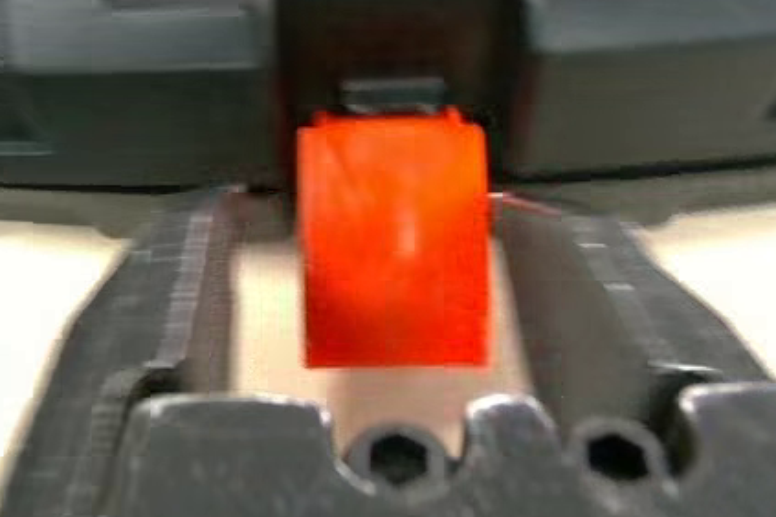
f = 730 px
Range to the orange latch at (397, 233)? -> About 10.5 centimeters
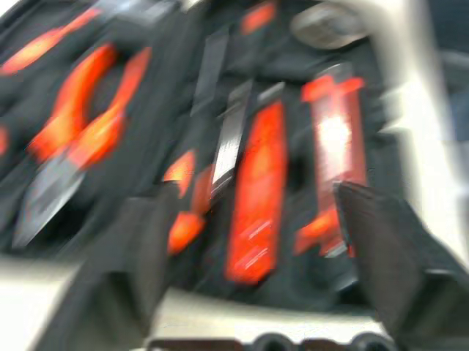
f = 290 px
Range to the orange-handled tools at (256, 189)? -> About 15.2 centimeters
